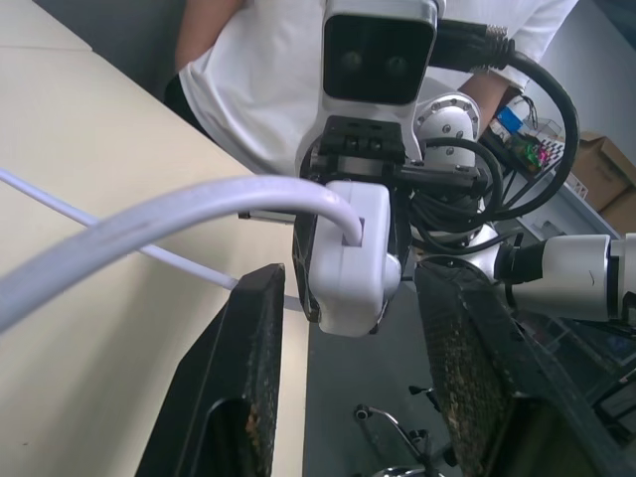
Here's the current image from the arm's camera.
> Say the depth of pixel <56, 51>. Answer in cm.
47.5 cm
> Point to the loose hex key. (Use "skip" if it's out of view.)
skip
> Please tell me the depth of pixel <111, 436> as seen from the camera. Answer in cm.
18.7 cm
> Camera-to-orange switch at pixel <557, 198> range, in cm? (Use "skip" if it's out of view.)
skip
